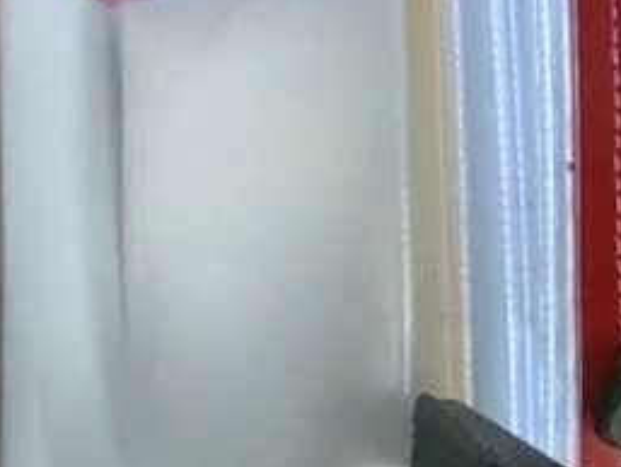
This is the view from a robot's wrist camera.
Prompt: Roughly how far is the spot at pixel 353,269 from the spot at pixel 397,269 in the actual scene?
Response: 0.006m

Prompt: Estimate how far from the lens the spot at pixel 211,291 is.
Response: 0.142m

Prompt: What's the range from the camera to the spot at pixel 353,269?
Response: 0.142m

